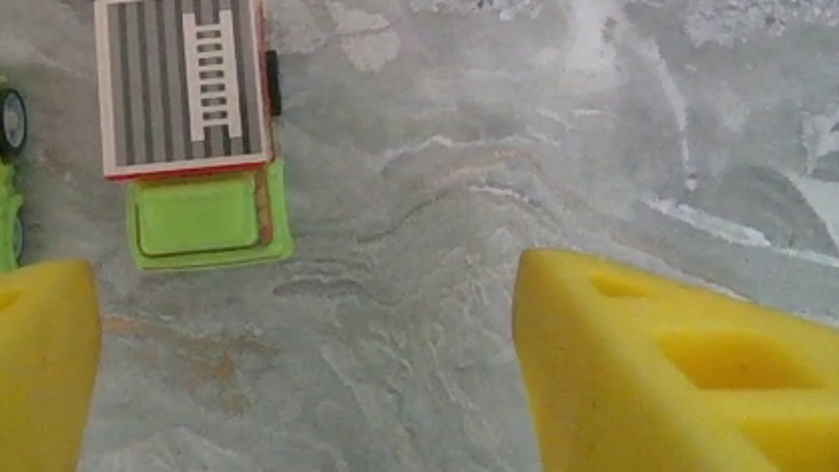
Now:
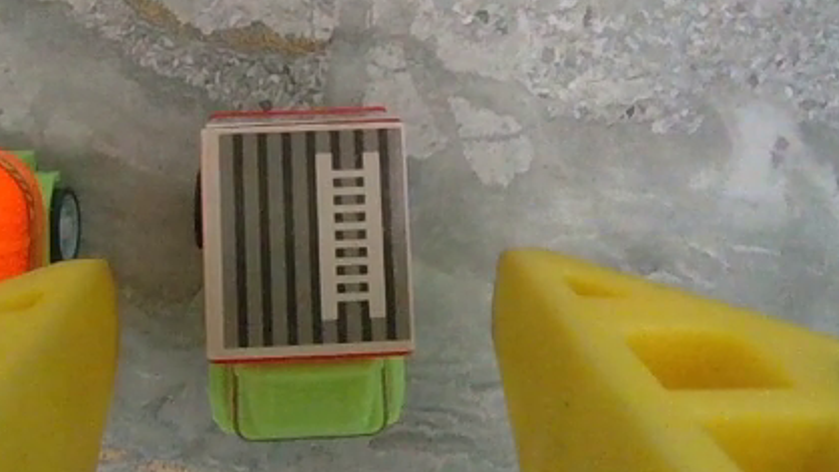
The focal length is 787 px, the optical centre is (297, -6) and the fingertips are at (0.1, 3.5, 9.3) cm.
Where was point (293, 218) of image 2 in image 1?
[166, 65]
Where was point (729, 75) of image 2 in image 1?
out of view
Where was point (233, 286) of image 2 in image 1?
[122, 119]
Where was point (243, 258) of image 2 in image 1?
[128, 97]
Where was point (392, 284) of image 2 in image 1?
[245, 110]
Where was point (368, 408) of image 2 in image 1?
[240, 219]
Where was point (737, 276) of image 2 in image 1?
[579, 135]
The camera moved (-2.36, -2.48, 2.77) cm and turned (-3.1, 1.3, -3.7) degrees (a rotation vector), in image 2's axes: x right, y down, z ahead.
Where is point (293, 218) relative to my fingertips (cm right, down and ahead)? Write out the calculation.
Match in image 1: (166, 65)
Lens distortion: small
Without the rotation = (166, 65) rotated by (3.1, -1.3, 3.7) degrees = (145, 13)
Disparity in y = 13 - 218 = -205 px
Pixels from centre = 13 - (-6) = 19 px
Depth = (focal length * move down - pixels from centre * move ahead) / disparity = (787 * (-2.48) - 19 * 2.77) / (-205) = (-1951.76 - 52.63) / (-205) = -2004.39 / (-205) = 9.8 cm
Right of the camera = (x - centre x) * depth / focal length = (293 - 297) * 9.8 / 787 = 0.0 cm
Down from the camera = (y - centre y) * depth / focal length = (218 - (-6)) * 9.8 / 787 = 2.8 cm
From the fingertips = (right, down, depth) - fingertips = (0.0, 2.8, 9.8) - (0.1, 3.5, 9.3) = (-0.1, -0.7, 0.5) cm
Is that point where the fingertips would close? maybe
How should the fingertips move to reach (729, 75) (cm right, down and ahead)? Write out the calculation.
Match in image 1: out of view, so can't triangulate
Depth by eye: about 13.7 cm
Right of the camera = (x - centre x) * depth / focal length = (729 - 297) * 13.7 / 787 = 7.5 cm
Down from the camera = (y - centre y) * depth / focal length = (75 - (-6)) * 13.7 / 787 = 1.4 cm
From the fingertips = (right, down, depth) - fingertips = (7.5, 1.4, 13.7) - (0.1, 3.5, 9.3) = (7.4, -2.1, 4.4) cm
Is that point where the fingertips would close? no
